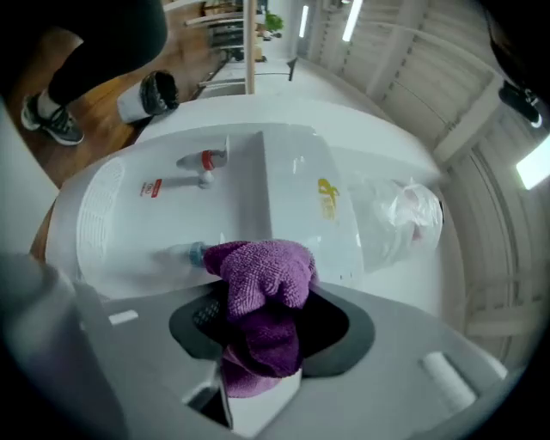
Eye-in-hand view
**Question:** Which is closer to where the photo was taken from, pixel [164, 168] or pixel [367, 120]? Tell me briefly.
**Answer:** Pixel [164, 168], it seems.

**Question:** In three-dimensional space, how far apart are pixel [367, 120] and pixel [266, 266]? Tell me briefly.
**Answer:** Approximately 1147 millimeters.

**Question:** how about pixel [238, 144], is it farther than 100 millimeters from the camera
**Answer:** yes

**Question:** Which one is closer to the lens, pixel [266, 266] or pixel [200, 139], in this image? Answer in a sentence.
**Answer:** Pixel [266, 266] is closer to the camera.

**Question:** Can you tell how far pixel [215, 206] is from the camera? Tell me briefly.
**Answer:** Maybe 150 millimeters.

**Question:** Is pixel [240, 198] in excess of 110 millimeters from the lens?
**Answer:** yes

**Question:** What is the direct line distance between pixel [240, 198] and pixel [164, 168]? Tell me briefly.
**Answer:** Estimated: 139 millimeters.

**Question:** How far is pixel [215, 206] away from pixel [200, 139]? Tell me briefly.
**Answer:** Looks like 106 millimeters.

